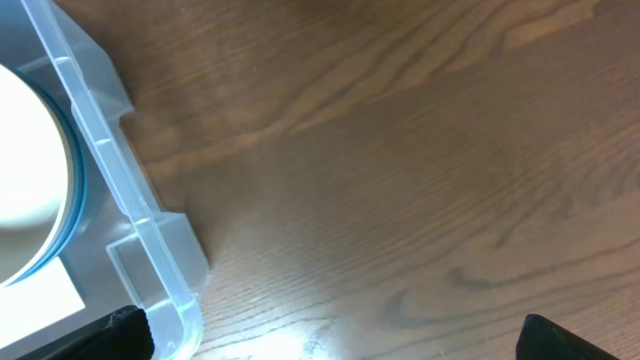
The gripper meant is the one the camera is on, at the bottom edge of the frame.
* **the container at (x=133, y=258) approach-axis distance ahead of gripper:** 22 centimeters.
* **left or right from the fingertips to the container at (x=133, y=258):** Left.
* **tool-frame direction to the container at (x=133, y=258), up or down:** Down.
